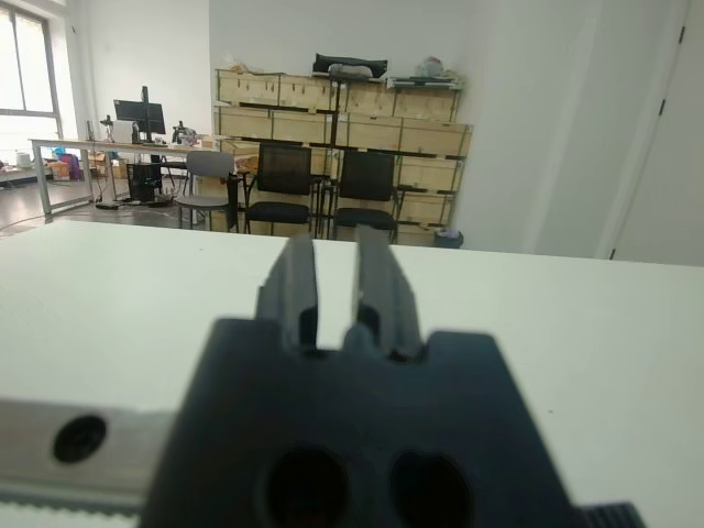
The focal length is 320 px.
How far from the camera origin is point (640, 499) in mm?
205

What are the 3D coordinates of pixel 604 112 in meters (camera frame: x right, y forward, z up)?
(1.789, 2.100, 1.006)

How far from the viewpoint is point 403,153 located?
97.10 inches

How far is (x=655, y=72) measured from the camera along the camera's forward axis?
1.991 meters

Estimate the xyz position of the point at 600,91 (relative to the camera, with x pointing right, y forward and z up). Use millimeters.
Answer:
(1741, 2072, 1132)

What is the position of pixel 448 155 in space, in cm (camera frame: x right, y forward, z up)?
(87.2, 244.8, 82.9)

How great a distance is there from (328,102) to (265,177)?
0.763m

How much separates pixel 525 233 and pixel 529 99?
937 millimetres

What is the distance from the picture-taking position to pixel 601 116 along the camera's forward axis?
2.109 m

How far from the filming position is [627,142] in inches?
83.67

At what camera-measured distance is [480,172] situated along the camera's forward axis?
2403 mm

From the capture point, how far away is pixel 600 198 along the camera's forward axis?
7.305 feet

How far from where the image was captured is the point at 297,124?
2.516 metres

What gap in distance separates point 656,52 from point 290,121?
2.463 m

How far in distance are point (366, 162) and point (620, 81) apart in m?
1.706

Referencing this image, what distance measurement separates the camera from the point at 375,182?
2335 mm

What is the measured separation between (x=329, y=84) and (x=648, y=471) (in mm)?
2676

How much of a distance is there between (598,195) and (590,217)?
6.13 inches
